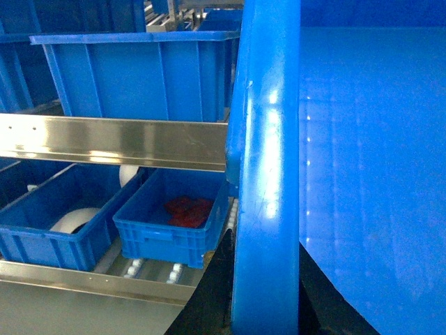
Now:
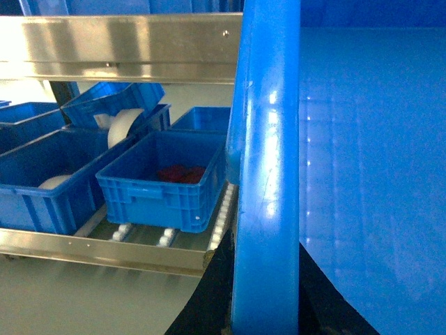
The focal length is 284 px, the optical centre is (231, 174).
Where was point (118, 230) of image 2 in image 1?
[132, 265]
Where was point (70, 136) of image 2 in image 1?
[84, 170]
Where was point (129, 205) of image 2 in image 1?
[142, 244]
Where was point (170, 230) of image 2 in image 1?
[178, 265]
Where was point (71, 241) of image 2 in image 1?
[91, 277]
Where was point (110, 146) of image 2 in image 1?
[122, 181]
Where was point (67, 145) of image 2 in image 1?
[82, 178]
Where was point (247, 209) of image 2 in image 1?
moved
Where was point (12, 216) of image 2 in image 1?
[39, 254]
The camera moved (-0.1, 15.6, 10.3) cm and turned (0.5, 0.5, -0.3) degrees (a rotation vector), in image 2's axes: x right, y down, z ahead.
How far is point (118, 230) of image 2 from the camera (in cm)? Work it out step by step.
Same point in image 1: (132, 265)
Lens distortion: small
Without the rotation = (132, 265) rotated by (-0.5, -0.5, 0.3) degrees = (128, 267)
Shift in y = 267 - 230 = 37 px
Pixels from centre = 267 - 174 = 93 px
Depth = (focal length * move down - pixels from centre * move ahead) / shift = (284 * 15.6 - 93 * 10.3) / 37 = (4430.4 - 957.9) / 37 = 3472.5 / 37 = 93.9 cm
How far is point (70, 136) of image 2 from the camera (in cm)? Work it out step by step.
Same point in image 1: (84, 170)
Lens distortion: small
Without the rotation = (84, 170) rotated by (-0.5, -0.5, 0.3) degrees = (81, 172)
Shift in y = 172 - 136 = 36 px
Pixels from centre = 172 - 174 = -2 px
Depth = (focal length * move down - pixels from centre * move ahead) / shift = (284 * 15.6 - (-2) * 10.3) / 36 = (4430.4 - (-20.6)) / 36 = 4451 / 36 = 123.6 cm
